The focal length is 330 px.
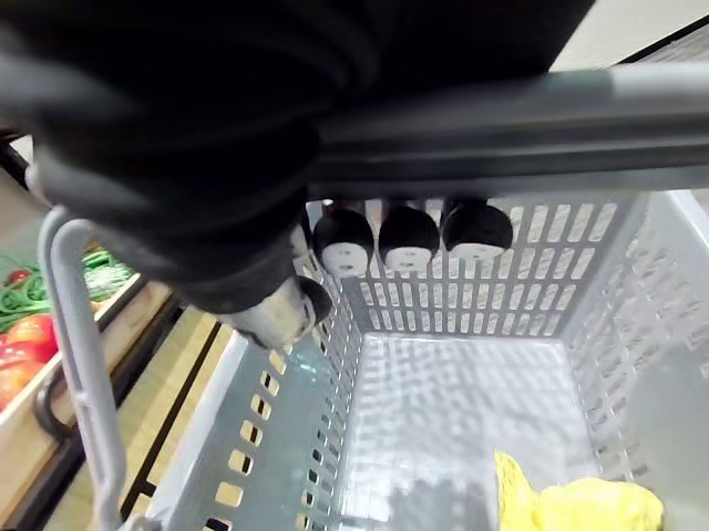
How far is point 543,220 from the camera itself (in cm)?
24.9

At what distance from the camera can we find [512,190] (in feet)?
0.26

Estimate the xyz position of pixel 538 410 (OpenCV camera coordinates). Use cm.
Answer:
(18.0, 12.4, 31.3)

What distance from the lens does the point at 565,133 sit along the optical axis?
0.06 m

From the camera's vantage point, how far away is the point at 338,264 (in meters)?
0.10

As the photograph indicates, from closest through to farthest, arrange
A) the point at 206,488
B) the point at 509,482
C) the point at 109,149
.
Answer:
1. the point at 109,149
2. the point at 206,488
3. the point at 509,482

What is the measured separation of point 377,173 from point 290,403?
0.631 ft

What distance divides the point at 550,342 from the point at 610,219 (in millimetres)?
151

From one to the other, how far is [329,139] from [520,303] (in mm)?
301

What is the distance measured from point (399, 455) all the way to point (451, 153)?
30.3 centimetres

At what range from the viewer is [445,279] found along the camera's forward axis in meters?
0.32

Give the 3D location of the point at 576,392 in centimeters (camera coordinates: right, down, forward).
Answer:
(21.7, 10.8, 31.6)

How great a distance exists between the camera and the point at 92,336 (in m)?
0.10

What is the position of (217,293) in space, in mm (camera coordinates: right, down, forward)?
(-26, 3, 68)

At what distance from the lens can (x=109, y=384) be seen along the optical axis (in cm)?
10.1

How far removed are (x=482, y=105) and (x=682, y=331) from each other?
0.20 metres

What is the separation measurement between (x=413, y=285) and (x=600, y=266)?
149mm

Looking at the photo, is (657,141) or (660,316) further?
(660,316)

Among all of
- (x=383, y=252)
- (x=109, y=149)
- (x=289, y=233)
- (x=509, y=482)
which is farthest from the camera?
(x=509, y=482)

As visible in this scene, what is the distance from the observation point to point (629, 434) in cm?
23.4

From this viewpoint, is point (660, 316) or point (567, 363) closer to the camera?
point (660, 316)

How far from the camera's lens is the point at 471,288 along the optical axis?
31.6 centimetres
